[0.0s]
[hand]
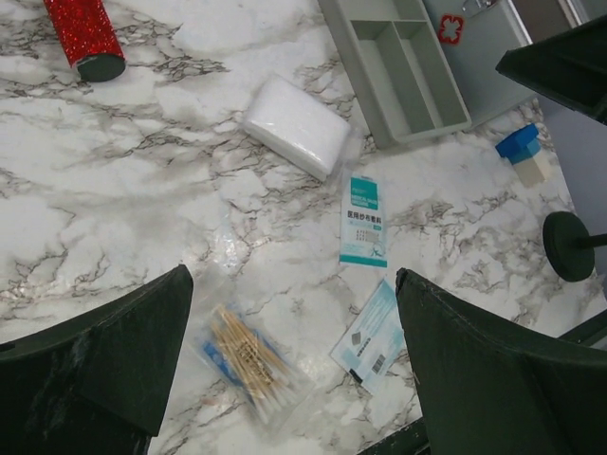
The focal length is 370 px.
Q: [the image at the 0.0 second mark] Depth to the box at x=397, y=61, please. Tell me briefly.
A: Its depth is about 44.6 cm.
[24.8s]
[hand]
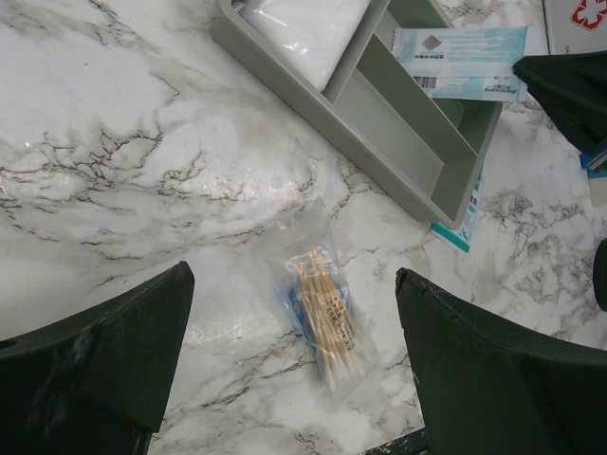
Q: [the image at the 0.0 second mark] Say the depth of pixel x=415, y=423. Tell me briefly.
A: Approximately 37.0 cm.
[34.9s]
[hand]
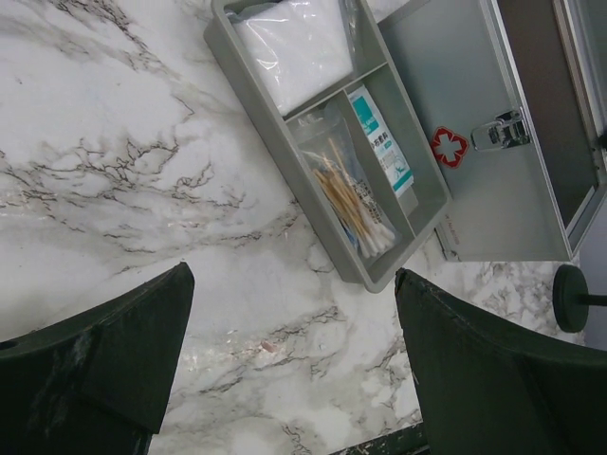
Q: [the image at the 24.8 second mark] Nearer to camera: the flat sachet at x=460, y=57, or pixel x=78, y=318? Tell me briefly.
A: Pixel x=78, y=318, by the look of it.
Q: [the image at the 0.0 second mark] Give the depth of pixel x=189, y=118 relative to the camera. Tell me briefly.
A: Maybe 32.7 cm.
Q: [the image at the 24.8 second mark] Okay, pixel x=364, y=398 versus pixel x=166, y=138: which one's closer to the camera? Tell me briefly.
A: Pixel x=166, y=138 is closest.
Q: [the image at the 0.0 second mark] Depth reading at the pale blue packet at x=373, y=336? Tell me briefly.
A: 36.5 cm or so.
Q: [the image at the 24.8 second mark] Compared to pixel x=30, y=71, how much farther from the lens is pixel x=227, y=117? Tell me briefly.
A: Close to 5.3 cm.
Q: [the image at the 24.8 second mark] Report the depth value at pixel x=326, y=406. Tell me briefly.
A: That's 26.8 cm.
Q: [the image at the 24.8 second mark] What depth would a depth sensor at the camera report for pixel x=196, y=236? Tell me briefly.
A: The depth is 21.8 cm.
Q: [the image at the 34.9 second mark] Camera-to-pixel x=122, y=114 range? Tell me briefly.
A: Pixel x=122, y=114 sits about 22.1 cm away.
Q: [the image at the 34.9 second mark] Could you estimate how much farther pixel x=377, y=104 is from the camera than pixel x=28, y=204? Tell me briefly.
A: About 16.1 cm.
